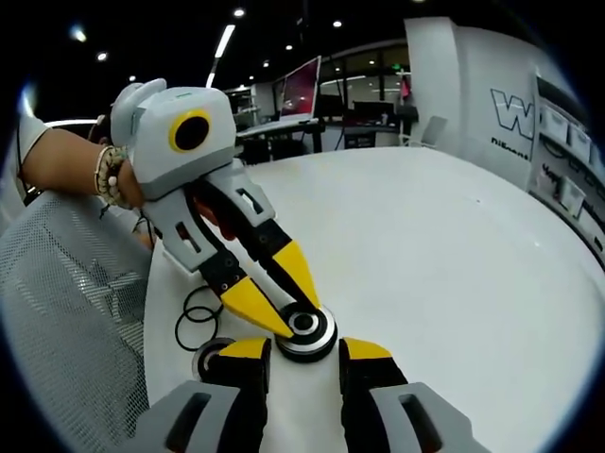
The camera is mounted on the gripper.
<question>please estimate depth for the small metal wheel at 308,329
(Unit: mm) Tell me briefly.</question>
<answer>Close to 120 millimeters.</answer>
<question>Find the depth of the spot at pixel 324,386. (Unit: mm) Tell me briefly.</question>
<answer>Roughly 104 millimeters from the viewpoint.</answer>
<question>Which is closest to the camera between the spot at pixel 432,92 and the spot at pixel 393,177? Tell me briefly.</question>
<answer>Going with the spot at pixel 393,177.</answer>
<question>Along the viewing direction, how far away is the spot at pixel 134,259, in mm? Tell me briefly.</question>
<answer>It's roughly 208 millimeters from the lens.</answer>
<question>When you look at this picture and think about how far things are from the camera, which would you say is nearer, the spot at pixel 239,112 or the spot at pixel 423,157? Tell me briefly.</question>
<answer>The spot at pixel 423,157 is nearer.</answer>
